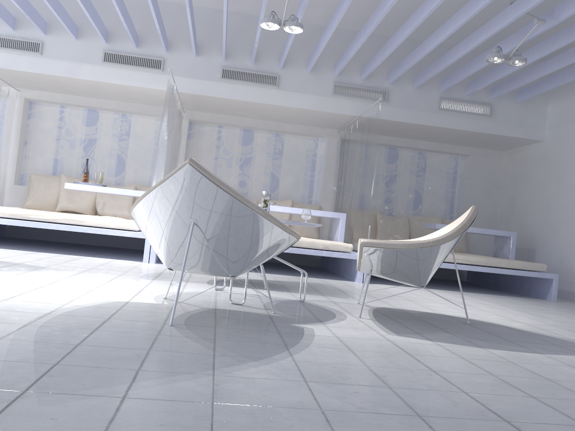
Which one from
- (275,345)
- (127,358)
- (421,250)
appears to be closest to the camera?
(127,358)

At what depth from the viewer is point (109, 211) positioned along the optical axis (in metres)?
6.78

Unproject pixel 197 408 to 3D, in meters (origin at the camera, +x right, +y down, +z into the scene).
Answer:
(-0.23, 0.49, 1.31)

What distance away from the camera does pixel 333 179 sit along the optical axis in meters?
7.48

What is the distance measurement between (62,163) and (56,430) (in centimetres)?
675

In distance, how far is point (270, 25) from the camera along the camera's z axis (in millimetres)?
4525

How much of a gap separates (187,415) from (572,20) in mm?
6117

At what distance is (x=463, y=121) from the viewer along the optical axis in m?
6.70

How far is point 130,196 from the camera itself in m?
6.27

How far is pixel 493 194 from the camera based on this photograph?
780 cm

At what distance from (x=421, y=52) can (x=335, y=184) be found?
2.28 metres

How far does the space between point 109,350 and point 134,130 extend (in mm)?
6002

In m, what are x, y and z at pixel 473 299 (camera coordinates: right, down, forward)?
(1.79, 0.81, 5.00)

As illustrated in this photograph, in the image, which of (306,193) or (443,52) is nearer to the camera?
(443,52)

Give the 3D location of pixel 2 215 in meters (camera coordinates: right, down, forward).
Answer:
(-2.78, 0.00, 5.01)

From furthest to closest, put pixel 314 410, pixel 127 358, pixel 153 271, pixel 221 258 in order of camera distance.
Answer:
pixel 153 271 > pixel 221 258 > pixel 127 358 > pixel 314 410

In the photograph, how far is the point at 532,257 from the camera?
684 cm

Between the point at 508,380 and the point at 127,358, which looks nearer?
the point at 127,358

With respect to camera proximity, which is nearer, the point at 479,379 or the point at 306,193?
the point at 479,379

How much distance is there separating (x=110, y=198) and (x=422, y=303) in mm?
4467

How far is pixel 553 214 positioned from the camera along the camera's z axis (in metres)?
6.50

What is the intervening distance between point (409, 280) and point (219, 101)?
4116mm

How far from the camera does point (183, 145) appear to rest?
284 inches
